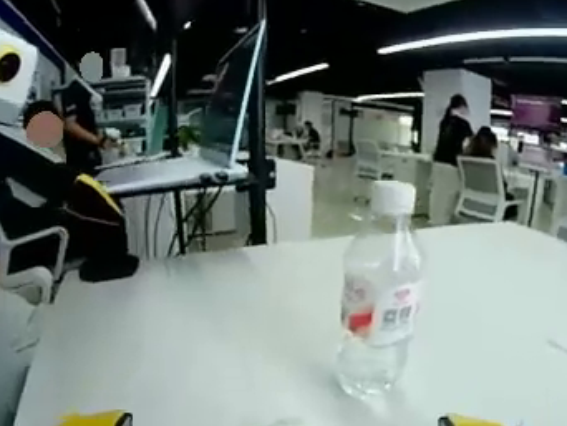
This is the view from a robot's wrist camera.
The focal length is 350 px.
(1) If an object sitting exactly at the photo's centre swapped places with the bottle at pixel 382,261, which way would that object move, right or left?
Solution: right
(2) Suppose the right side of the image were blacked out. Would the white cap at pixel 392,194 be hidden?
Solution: yes
